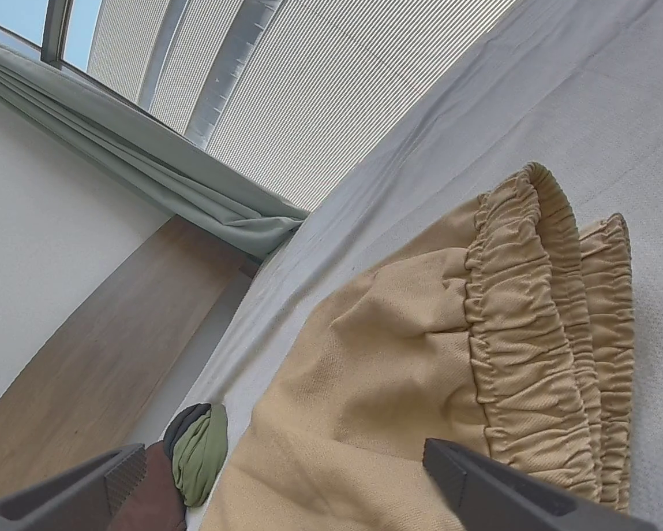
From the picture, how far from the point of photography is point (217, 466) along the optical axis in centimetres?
29.7

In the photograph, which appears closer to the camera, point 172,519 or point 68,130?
point 172,519

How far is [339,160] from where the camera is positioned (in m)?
1.08

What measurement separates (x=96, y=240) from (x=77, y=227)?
10.6 centimetres

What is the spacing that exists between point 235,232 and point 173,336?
1.538 ft

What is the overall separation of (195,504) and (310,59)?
1.17 meters

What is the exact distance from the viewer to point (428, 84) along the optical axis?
2.931ft

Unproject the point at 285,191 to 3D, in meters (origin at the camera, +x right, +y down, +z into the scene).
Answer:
(-0.180, -0.298, 1.182)

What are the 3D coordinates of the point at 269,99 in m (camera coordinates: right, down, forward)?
(-0.206, -0.597, 0.992)

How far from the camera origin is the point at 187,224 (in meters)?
1.24

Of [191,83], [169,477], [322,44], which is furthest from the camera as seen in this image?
[191,83]

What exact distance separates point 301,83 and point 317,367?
1.04 meters

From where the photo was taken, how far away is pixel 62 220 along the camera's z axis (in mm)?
922

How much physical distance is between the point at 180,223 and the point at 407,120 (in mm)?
1008

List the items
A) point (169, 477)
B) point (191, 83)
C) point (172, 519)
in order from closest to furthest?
point (172, 519), point (169, 477), point (191, 83)

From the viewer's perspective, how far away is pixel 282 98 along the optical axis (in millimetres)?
985

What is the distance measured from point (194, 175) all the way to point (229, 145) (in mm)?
184

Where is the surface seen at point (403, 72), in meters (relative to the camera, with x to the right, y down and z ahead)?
(0.245, -0.619, 0.887)

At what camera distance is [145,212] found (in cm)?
119.0

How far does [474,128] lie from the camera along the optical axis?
331 millimetres

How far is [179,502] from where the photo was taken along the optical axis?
0.923 feet

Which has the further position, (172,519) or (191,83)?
(191,83)

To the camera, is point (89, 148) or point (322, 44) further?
point (89, 148)
